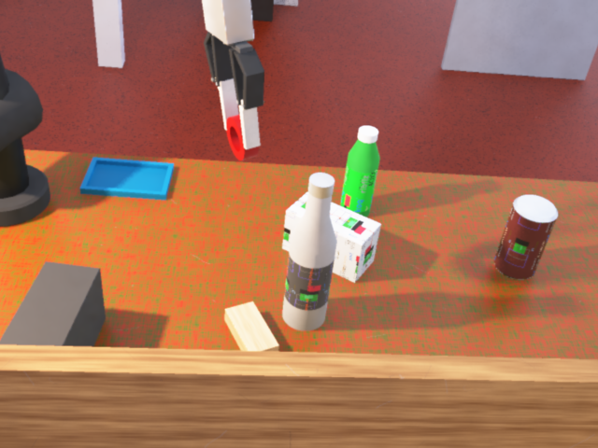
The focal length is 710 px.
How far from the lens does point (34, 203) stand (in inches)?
42.77

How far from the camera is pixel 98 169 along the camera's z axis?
1.215 meters

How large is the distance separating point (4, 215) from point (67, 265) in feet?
0.770

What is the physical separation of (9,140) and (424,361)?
0.771 metres

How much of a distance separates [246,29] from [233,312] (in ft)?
1.244

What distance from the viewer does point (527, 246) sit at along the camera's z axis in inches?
41.11

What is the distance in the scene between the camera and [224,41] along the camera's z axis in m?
0.767

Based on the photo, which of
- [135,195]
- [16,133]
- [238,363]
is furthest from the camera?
[135,195]

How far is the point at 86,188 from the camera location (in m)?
1.157

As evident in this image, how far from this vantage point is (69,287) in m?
0.865

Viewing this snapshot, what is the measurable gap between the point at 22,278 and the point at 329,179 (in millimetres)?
465

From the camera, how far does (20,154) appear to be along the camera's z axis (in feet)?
3.490

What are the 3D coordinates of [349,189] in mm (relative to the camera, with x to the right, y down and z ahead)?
(83, -57, 1145)

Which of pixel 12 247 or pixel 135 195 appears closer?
pixel 12 247

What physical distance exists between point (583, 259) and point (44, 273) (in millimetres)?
823

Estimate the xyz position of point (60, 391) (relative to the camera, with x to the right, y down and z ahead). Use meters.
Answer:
(-0.149, 0.105, 0.447)

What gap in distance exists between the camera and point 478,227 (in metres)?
1.189

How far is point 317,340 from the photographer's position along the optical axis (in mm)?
955

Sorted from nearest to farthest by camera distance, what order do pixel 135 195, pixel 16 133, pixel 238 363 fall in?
1. pixel 238 363
2. pixel 16 133
3. pixel 135 195

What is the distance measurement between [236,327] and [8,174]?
42.4cm

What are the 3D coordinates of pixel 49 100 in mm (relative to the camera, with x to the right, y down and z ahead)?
(-958, -477, 2759)
